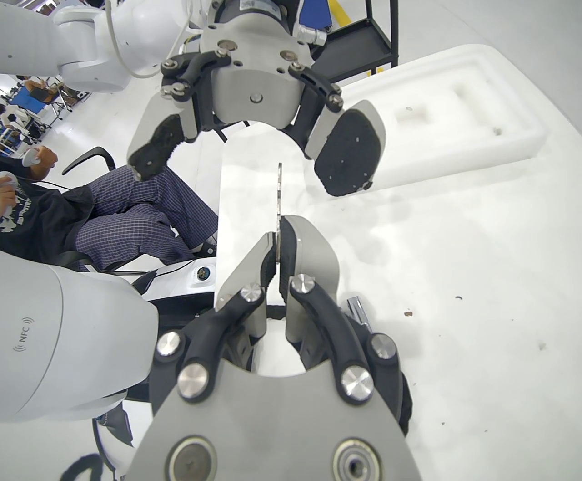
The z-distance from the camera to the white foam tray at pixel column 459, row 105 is 305mm.
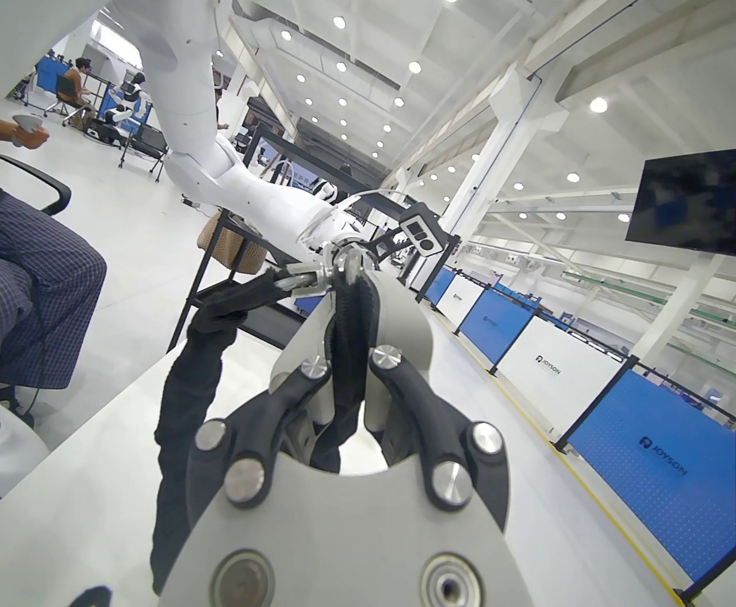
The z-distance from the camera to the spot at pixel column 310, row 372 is 86mm.
